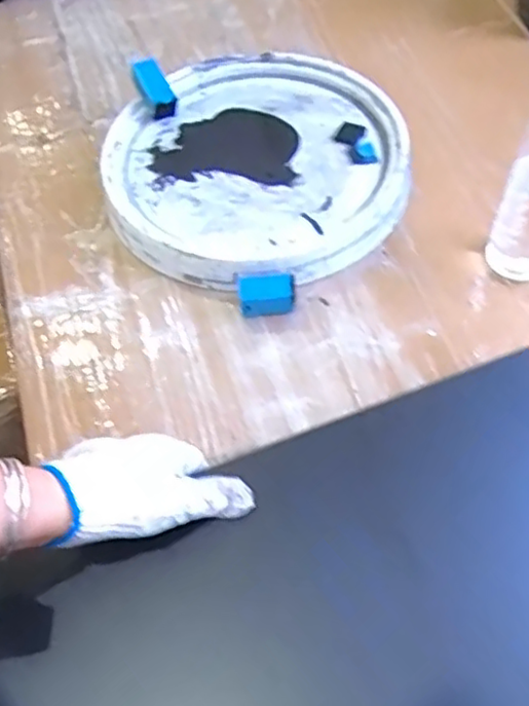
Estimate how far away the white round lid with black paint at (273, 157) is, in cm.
67.4
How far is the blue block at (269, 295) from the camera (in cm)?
59.2
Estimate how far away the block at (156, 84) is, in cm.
69.4
